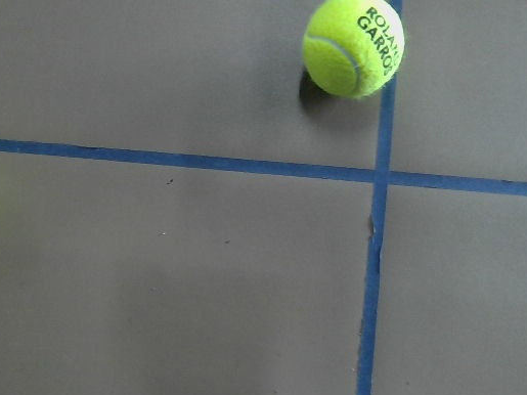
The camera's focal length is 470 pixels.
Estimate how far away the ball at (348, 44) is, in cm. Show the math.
True size ≈ 6.5 cm
Edges: (303, 44), (403, 44)
Size in pixels = 403 − 303 = 100 px
Distance = focal length × true size ÷ size in pixels = 470 × 6.5 ÷ 100 = 30.6 cm
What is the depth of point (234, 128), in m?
0.370
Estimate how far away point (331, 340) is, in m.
0.350
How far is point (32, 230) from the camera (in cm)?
38.2
